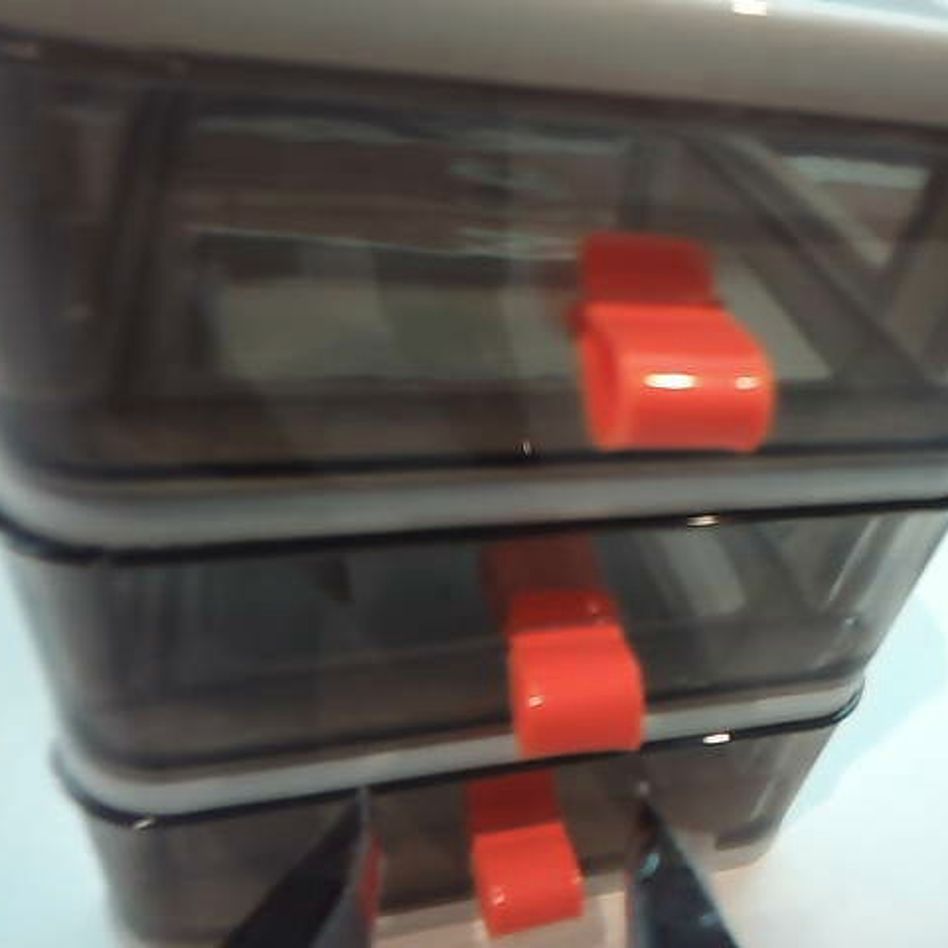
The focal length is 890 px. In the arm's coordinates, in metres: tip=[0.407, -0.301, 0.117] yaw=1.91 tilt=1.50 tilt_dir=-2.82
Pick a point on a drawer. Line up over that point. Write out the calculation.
Drawer: pixel (538, 455)
Spot straight below the gripper: below the picture
Offset right in the picture ~ -0.002 m
Offset up in the picture ~ 0.033 m
Picture right, in the arm's axes = (cos(yaw), sin(yaw)) = (cos(1.91), sin(1.91)) = (-0.333, 0.943)
Picture up, in the arm's axes = (-sin(yaw), cos(yaw)) = (-0.943, -0.333)
Move = offset right * picture right + offset up * picture up = -0.002 * (-0.333, 0.943) + 0.033 * (-0.943, -0.333) = (-0.030, -0.013) m
Goal = tip + move = (0.407, -0.301) + (-0.030, -0.013) = (0.377, -0.314) m
Length of the move = sqrt((-0.030)**2 + (-0.013)**2) = 0.033 m
Lined up already (within 0.02 m)? 0.033 >= 0.02, so no
